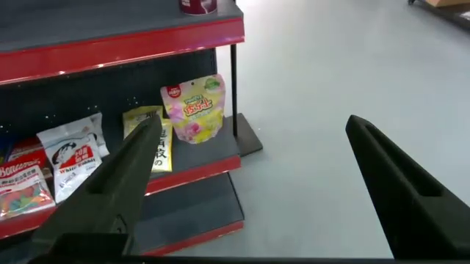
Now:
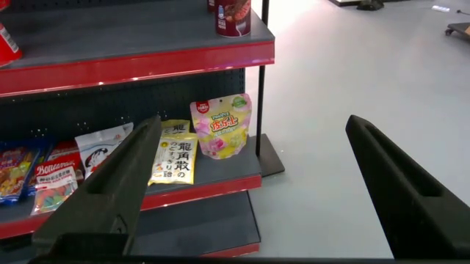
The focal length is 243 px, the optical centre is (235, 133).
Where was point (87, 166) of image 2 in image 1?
[55, 163]
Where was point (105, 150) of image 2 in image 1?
[73, 145]
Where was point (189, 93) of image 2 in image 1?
[158, 77]
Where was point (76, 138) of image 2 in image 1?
[38, 135]
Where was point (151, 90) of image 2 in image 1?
[117, 76]
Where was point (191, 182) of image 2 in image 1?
[169, 169]
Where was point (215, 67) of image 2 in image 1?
[186, 49]
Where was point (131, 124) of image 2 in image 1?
[99, 114]
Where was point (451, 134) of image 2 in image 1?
[413, 101]
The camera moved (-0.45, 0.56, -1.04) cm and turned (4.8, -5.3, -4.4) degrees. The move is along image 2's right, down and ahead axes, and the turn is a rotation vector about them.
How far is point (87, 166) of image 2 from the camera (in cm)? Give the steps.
In image 1: (55, 163)
Lens distortion: small
Corrected for the turn = (55, 163) rotated by (-4.8, 5.3, 4.4) degrees = (84, 169)
Shift in x = 84 - 87 = -3 px, too small to triangulate
Estimated depth ≈ 70.5 cm
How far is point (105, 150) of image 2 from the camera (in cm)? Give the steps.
In image 1: (73, 145)
Lens distortion: small
Corrected for the turn = (73, 145) rotated by (-4.8, 5.3, 4.4) degrees = (102, 153)
Shift in x = 102 - 105 = -3 px, too small to triangulate
Estimated depth ≈ 73.5 cm
